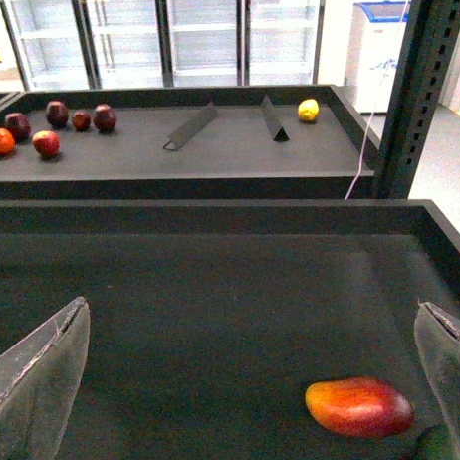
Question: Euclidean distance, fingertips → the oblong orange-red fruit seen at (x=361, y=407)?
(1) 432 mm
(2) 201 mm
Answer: (1)

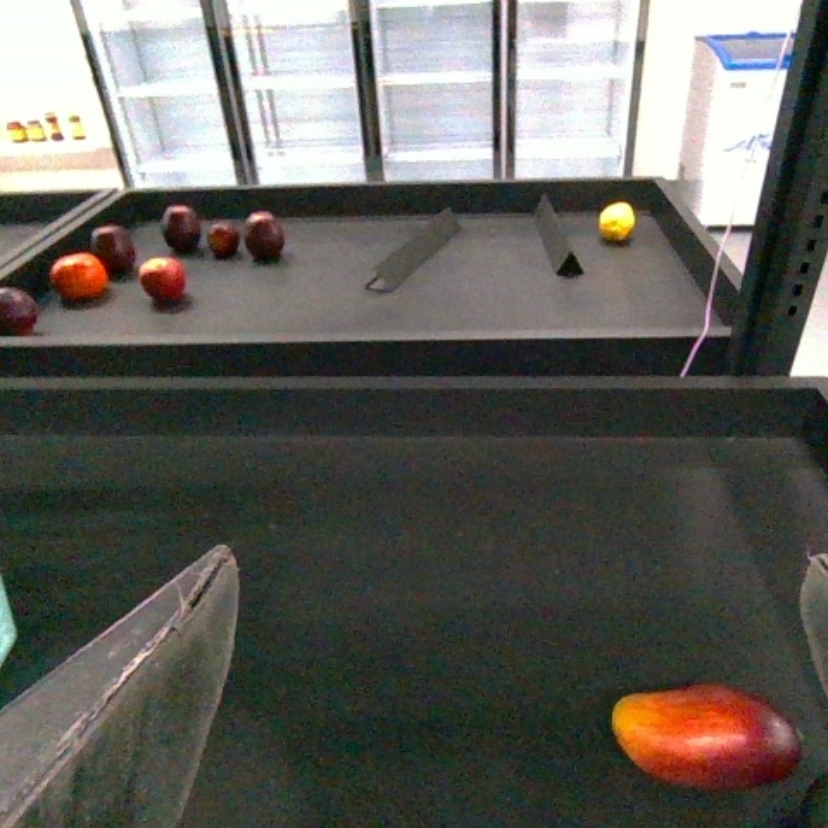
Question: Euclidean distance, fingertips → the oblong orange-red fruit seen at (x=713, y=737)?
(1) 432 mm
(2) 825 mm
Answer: (1)

